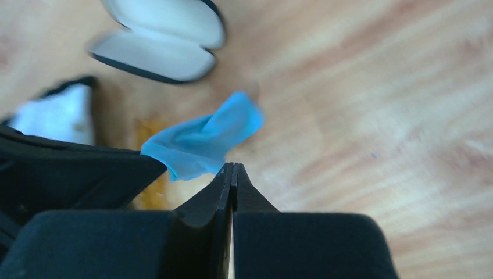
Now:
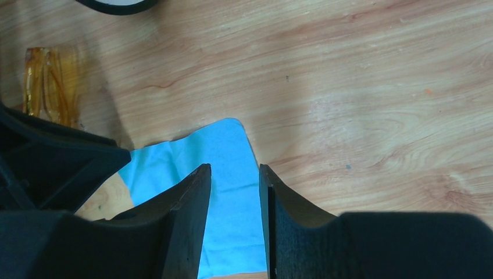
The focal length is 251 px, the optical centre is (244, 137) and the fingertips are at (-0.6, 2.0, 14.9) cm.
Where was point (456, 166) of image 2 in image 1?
[468, 135]
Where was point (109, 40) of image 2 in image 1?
[181, 105]
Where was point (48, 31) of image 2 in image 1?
[143, 107]
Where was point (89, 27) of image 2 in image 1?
[169, 98]
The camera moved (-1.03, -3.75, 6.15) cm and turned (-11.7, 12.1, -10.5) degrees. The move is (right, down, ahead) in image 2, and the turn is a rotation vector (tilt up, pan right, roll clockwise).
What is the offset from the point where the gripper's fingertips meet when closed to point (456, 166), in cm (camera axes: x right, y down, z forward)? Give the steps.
In image 1: (468, 135)
Lens distortion: small
With the camera's turn undone = (468, 135) rotated by (11.7, -12.1, 10.5) degrees = (390, 118)
Shift in x = 390 − 456 = -66 px
Pixels from centre = 390 − 244 = 146 px
Depth = (focal length × move right − pixels from centre × move ahead) / shift = (251 × (-1.03) − 146 × 6.15) / (-66) = (-258.53 − 897.9) / (-66) = -1156.43 / (-66) = 17.5 cm
Right of the camera ≈ 15.0 cm
Down from the camera ≈ 2.0 cm
From the fingertips = (right, down, depth) − fingertips = (15.0, 2.0, 17.5) − (-0.6, 2.0, 14.9) = (15.6, 0.0, 2.6) cm
Between the fingers? no
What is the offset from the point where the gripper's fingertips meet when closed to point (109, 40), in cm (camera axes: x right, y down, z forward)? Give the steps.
In image 1: (181, 105)
Lens distortion: small, but the parallax is too slight for a reliable depth
Depth ≈ 20.6 cm
Right of the camera ≈ -11.3 cm
Down from the camera ≈ -8.1 cm
From the fingertips = (right, down, depth) − fingertips = (-11.3, -8.1, 20.6) − (-0.6, 2.0, 14.9) = (-10.7, -10.1, 5.7) cm
Between the fingers? no
